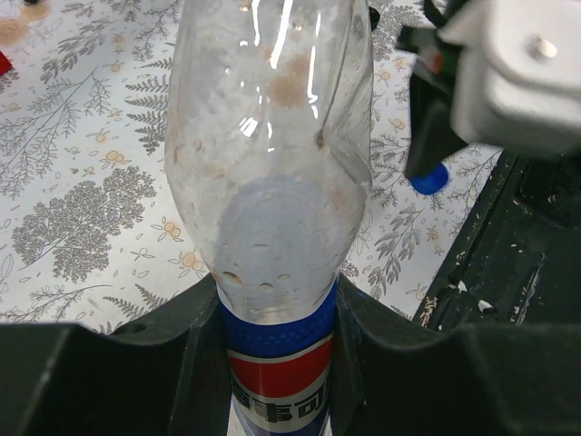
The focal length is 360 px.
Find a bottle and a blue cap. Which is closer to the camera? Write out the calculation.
Bottle: at (269, 106), depth ≈ 6.7 cm
Blue cap: at (434, 182), depth ≈ 27.6 cm
Comparison: 6.7 < 27.6
Answer: bottle
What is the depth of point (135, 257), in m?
0.318
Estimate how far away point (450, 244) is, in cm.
35.3
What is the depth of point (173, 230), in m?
0.330
